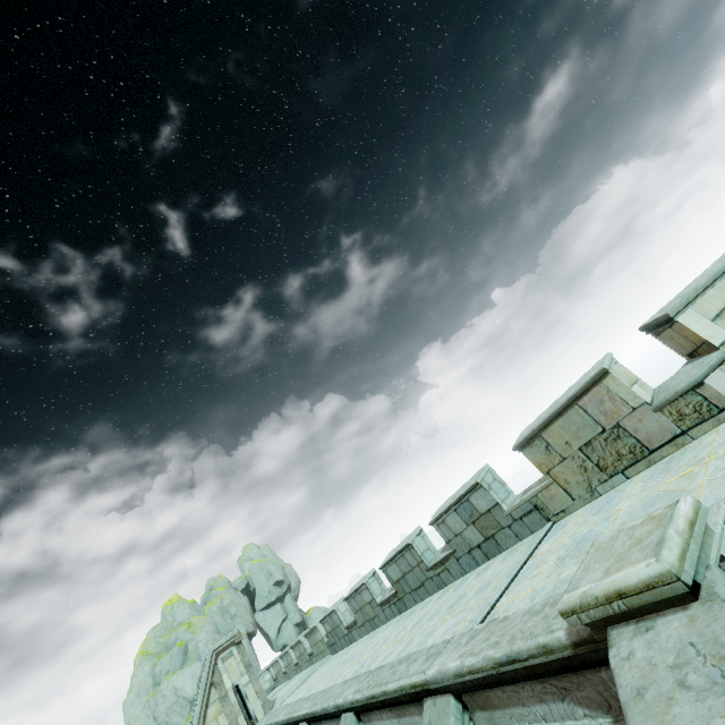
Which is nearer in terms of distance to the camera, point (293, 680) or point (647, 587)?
point (647, 587)

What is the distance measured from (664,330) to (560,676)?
194 inches

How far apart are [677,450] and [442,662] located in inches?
170

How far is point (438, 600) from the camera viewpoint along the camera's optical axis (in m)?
8.60

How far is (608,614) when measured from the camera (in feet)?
8.07

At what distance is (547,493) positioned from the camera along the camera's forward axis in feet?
22.3

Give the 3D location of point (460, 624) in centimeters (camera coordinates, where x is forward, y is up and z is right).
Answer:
(563, -407, 152)

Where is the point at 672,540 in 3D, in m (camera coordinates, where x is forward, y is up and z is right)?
(2.33, -1.15, 1.99)

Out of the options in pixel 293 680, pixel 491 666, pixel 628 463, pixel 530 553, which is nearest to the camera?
pixel 491 666

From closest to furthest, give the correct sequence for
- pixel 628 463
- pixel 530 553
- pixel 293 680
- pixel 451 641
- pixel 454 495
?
pixel 451 641, pixel 628 463, pixel 530 553, pixel 454 495, pixel 293 680

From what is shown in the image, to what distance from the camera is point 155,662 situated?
92.1 ft

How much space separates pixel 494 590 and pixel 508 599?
0.76 m

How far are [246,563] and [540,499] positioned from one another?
52.0 m

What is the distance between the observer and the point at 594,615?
2539 millimetres

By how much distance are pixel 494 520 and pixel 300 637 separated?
17131 millimetres

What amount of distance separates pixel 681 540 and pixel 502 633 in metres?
2.28

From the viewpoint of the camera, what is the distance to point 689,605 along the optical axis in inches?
84.4

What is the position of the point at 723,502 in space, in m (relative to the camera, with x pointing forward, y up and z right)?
(2.89, -1.12, 2.88)

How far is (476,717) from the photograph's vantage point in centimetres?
418

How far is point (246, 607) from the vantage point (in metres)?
37.3

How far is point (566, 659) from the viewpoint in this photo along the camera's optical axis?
2.98 m

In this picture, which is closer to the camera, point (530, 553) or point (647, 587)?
point (647, 587)

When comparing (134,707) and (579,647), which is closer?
(579,647)
